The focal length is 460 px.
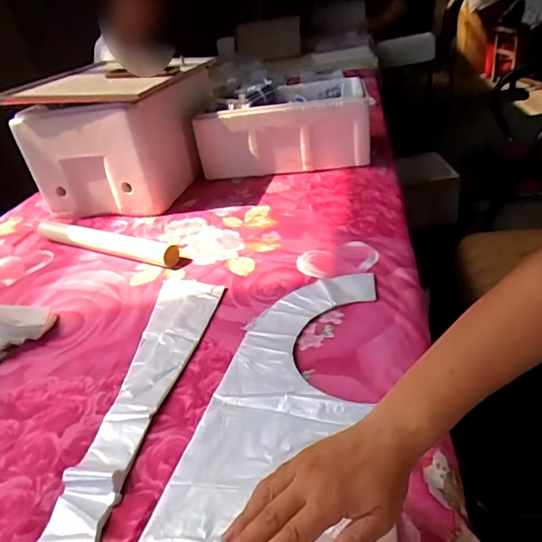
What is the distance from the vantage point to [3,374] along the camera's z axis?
1.965ft

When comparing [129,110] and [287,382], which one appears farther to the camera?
[129,110]

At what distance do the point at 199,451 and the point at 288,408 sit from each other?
0.329 ft

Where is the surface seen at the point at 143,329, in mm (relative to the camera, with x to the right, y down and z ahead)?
(-183, 83, 653)

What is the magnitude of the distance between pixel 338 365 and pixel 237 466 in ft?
0.542

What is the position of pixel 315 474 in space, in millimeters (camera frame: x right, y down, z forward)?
(32, 145, 325)

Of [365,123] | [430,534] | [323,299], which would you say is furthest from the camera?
[365,123]

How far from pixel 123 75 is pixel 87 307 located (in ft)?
1.701

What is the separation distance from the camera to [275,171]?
105.0 cm

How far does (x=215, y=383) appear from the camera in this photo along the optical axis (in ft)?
1.763

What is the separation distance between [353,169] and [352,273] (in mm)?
389

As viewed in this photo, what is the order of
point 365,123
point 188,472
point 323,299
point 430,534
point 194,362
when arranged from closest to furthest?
point 430,534, point 188,472, point 194,362, point 323,299, point 365,123

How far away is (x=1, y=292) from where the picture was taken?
2.538ft

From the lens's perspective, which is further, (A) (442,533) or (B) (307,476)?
(A) (442,533)

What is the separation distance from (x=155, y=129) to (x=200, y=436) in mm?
621

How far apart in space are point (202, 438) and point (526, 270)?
0.336m

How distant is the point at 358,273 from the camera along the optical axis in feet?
2.246

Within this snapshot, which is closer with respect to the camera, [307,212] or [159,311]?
[159,311]

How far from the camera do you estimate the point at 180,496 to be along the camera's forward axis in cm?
41.6

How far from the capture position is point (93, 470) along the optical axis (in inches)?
17.22

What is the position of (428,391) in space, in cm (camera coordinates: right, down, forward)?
(12.0, 9.2, 35.0)

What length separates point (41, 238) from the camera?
35.97 inches

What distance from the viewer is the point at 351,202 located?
882 millimetres
